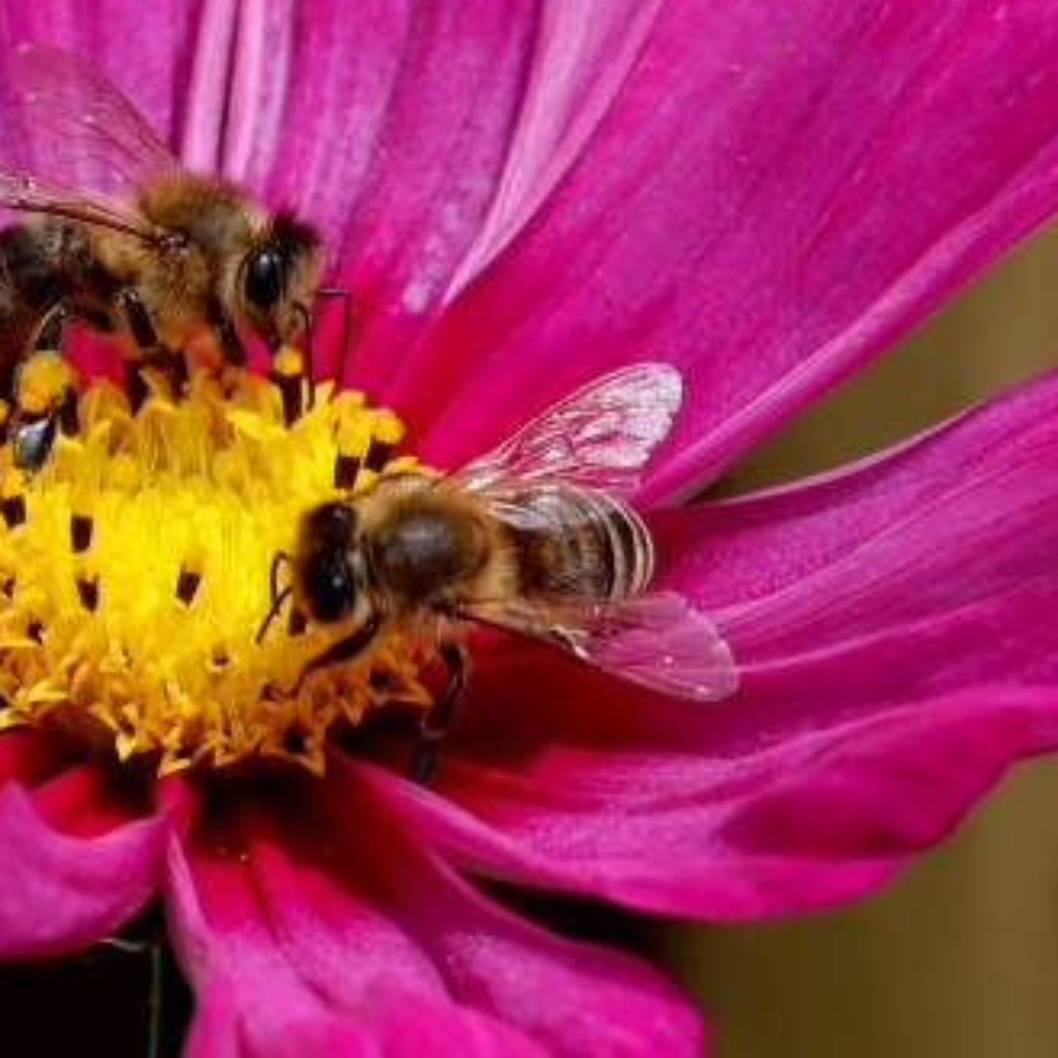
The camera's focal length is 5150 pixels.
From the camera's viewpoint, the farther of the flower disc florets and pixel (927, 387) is pixel (927, 387).
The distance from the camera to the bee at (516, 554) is 17.4 centimetres.
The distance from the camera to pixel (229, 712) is 17.7 centimetres.
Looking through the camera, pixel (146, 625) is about 17.9 centimetres away.
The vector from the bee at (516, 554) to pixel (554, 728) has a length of 0.8 centimetres.
